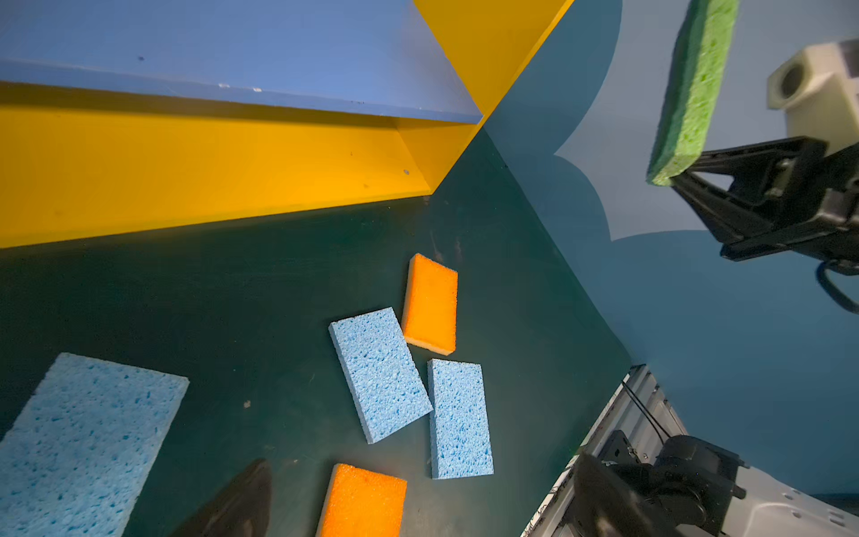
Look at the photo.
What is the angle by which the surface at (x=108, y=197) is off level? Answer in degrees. 2°.
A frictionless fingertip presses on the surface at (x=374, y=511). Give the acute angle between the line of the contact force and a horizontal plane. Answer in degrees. 88°.
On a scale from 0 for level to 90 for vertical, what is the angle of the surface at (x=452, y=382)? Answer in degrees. 1°.
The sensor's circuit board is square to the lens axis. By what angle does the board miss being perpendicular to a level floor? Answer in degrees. 46°.
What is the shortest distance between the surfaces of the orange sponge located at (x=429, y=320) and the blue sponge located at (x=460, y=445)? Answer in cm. 1.0 cm.
